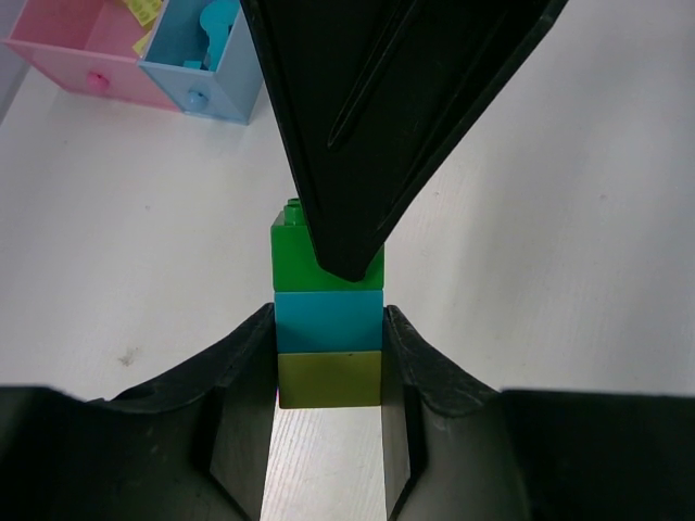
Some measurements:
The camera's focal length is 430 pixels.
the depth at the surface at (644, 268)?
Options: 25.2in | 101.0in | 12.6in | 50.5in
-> 12.6in
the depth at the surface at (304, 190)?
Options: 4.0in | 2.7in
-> 4.0in
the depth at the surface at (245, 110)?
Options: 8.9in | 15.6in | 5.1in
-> 15.6in
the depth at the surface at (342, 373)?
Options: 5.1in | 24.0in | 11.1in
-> 5.1in
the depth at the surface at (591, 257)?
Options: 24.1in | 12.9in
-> 12.9in
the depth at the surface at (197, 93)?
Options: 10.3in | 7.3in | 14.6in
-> 14.6in
